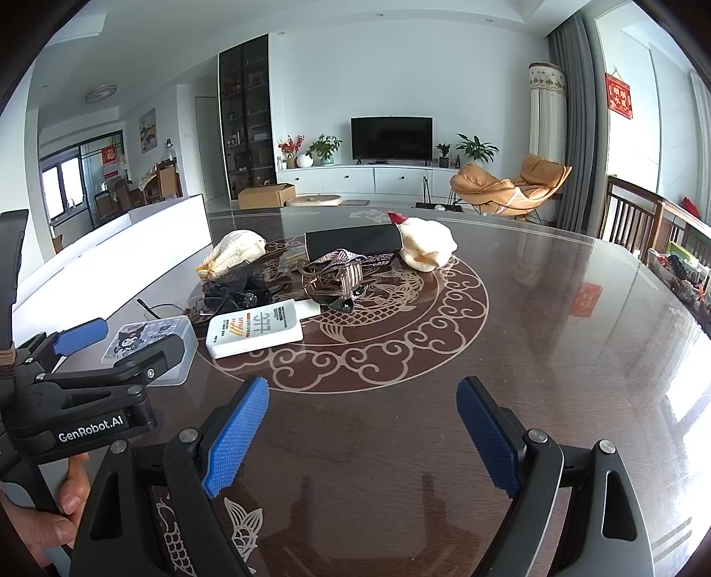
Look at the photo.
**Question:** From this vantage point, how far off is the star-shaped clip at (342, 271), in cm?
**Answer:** 26.1 centimeters

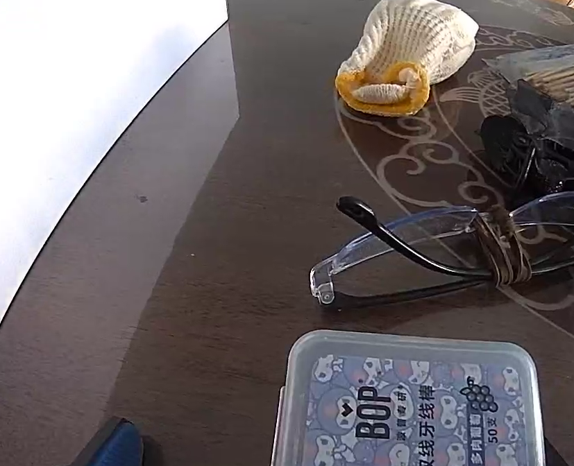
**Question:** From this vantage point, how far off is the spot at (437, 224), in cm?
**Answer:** 15.8 centimeters

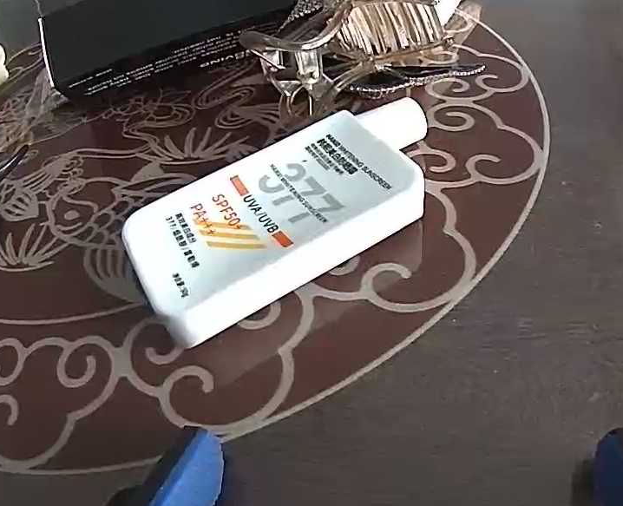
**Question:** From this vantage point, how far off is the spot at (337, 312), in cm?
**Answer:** 14.6 centimeters

